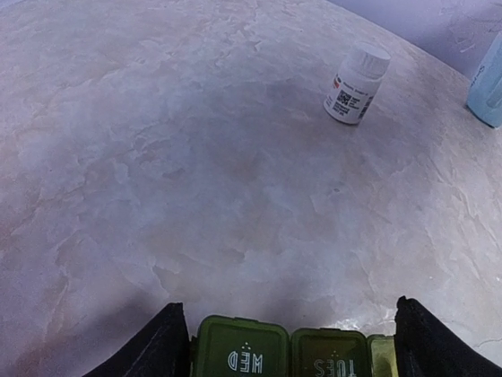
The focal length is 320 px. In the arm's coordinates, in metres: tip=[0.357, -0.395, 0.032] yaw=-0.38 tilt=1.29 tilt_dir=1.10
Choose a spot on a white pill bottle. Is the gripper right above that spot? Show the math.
White pill bottle: pixel (357, 80)
Spot straight below the gripper: (270, 339)
Offset right in the image ≈ 0.047 m
Offset up in the image ≈ 0.160 m
Image right, in the arm's axes = (cos(yaw), sin(yaw)) = (cos(-0.38), sin(-0.38)) = (0.929, -0.371)
Image up, in the arm's axes = (-sin(yaw), cos(yaw)) = (0.371, 0.929)
Move = offset right · image right + offset up · image up = 0.047 · (0.929, -0.371) + 0.160 · (0.371, 0.929) = (0.103, 0.131) m
Goal = tip + move = (0.357, -0.395) + (0.103, 0.131) = (0.460, -0.264) m
Distance to move = √(0.103² + 0.131²) = 0.167 m
Lined up (within 0.02 m)? 0.167 ≥ 0.02, so no
